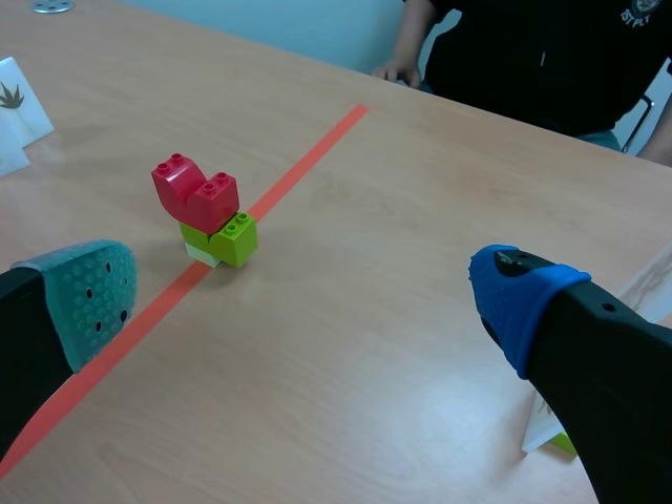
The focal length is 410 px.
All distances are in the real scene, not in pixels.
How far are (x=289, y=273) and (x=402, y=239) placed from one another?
12.9 cm

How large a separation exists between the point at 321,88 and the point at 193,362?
0.475 meters

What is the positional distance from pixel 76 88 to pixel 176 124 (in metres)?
0.189

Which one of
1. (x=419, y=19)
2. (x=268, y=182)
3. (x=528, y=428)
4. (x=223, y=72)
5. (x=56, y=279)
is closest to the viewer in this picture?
(x=56, y=279)

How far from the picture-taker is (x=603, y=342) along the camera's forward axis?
0.072m

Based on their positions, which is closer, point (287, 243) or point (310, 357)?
point (310, 357)

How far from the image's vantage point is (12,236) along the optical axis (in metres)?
0.413

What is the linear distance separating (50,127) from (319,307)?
44.4cm

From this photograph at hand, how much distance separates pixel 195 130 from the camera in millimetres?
554

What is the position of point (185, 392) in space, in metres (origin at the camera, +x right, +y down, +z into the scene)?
(-0.124, 0.113, 0.323)

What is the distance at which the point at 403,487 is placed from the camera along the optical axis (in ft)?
0.949

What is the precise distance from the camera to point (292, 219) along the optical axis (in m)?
0.456

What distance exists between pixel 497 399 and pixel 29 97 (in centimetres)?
61.6

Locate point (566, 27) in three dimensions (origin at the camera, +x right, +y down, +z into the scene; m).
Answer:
(0.375, -0.373, 0.679)

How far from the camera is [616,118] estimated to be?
30.60 inches

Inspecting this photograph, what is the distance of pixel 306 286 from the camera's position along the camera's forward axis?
0.398m

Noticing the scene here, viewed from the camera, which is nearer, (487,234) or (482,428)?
(482,428)

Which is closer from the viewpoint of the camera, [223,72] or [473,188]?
[473,188]

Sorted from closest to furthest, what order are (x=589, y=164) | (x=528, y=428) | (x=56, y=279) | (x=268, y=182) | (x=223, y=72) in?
1. (x=56, y=279)
2. (x=528, y=428)
3. (x=268, y=182)
4. (x=589, y=164)
5. (x=223, y=72)

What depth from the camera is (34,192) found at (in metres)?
0.457

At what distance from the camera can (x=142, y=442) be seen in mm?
297

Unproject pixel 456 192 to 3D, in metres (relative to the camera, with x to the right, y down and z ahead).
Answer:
(0.139, -0.070, 0.504)

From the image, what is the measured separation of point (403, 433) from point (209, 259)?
23.5 centimetres
